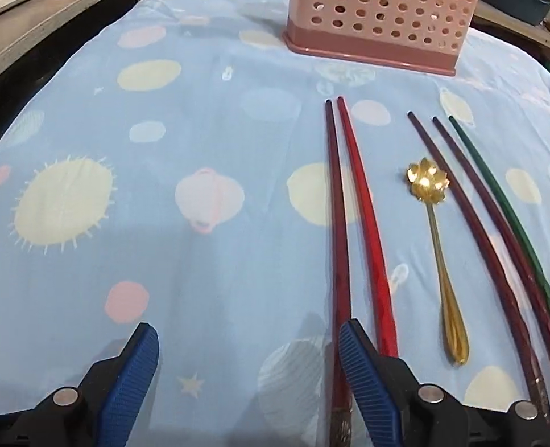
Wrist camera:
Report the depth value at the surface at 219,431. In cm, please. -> 10.8 cm
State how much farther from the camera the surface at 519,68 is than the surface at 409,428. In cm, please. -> 32.9 cm
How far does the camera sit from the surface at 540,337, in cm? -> 13.8 cm
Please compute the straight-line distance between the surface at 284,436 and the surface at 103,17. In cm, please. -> 53.3 cm
